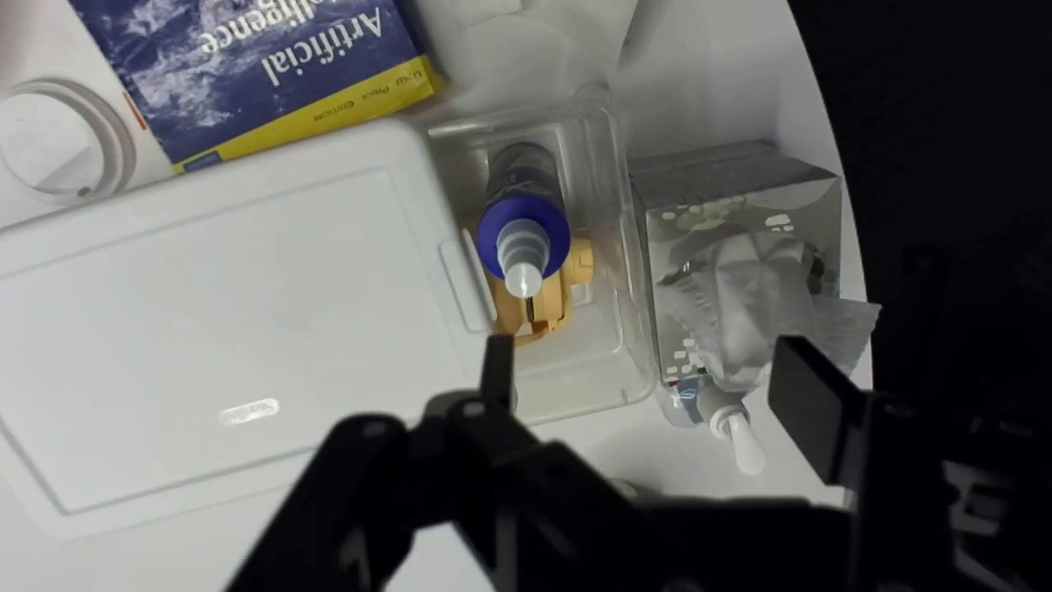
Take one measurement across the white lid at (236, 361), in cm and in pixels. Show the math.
Actual size ≈ 19.9 cm
Opposite edges: (183, 176), (273, 486)
Size in the image = √((273 − 183)² + (486 − 176)²) = 323 px
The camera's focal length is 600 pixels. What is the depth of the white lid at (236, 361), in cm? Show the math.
Depth = focal length × actual size ÷ size in the image = 600 × 19.9 ÷ 323 = 37.0 cm
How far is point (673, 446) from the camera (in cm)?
54.1
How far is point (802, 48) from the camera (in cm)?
43.5
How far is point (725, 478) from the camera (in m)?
0.56
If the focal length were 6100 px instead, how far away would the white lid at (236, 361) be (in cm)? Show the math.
Depth = focal length × actual size ÷ size in the image = 6100 × 19.9 ÷ 323 = 375.8 cm
